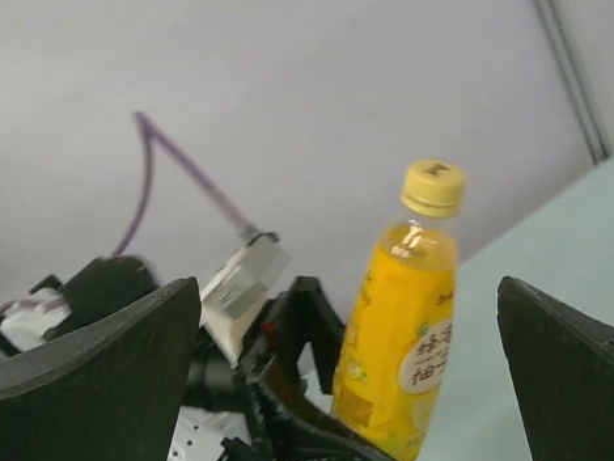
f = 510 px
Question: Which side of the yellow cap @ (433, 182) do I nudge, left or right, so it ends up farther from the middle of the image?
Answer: left

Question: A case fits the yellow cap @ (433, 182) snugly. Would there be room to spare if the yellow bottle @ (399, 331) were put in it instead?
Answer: no

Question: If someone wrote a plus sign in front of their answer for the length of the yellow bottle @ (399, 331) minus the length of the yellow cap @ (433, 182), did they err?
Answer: no

